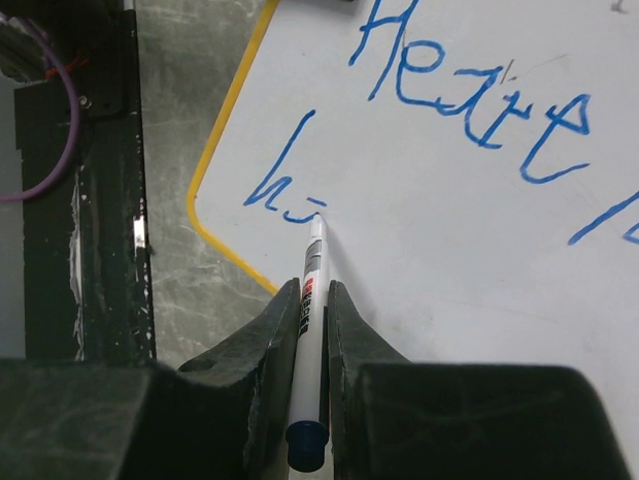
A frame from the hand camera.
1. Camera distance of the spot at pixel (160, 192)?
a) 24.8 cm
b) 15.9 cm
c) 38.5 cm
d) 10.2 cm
c
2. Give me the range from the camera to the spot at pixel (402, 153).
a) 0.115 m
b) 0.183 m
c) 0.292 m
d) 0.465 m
b
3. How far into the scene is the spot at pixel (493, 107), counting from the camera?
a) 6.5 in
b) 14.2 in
a
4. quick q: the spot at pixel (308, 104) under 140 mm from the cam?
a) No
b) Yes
a
